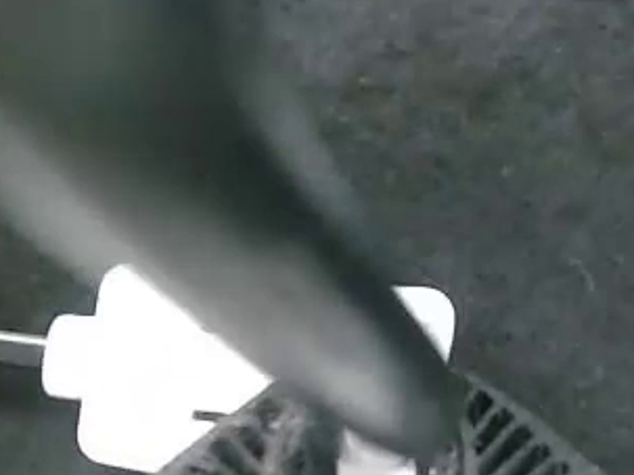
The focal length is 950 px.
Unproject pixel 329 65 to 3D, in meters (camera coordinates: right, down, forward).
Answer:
(0.002, -0.028, 0.158)

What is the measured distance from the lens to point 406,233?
0.501 feet

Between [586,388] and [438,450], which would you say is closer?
[438,450]

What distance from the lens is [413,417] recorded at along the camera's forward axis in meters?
0.116

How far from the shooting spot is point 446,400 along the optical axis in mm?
121

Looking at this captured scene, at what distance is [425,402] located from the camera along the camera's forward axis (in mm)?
117

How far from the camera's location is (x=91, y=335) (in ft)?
0.448

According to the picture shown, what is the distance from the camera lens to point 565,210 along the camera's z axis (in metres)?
0.152

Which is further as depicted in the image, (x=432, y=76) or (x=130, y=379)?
(x=432, y=76)

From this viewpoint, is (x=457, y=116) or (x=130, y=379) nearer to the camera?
(x=130, y=379)

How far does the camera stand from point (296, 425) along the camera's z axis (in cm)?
11.5

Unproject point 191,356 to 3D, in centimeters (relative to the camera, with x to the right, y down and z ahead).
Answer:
(-1.7, 1.7, 13.6)

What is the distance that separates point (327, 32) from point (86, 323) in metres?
0.061

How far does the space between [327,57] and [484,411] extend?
0.067m

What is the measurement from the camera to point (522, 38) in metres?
0.157

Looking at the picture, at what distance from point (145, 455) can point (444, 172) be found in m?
0.063
